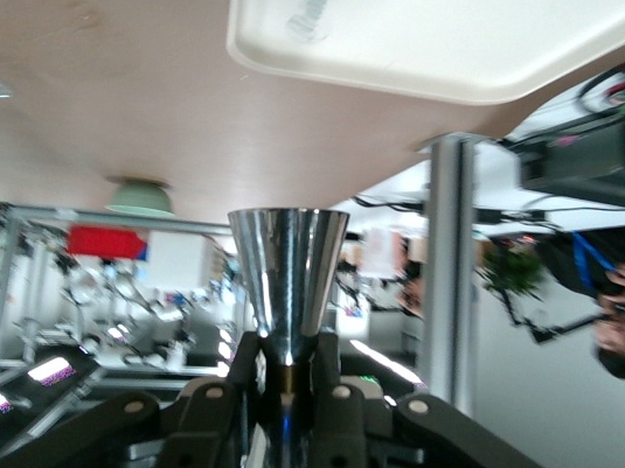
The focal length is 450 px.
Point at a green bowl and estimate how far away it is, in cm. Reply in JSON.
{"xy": [141, 197], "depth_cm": 89.8}
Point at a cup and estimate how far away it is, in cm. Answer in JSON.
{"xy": [287, 257], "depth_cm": 13.6}
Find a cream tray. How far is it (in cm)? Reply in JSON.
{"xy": [465, 12], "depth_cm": 26.1}
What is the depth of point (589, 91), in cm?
35.1
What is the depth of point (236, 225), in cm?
14.3
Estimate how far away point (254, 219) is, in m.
0.137
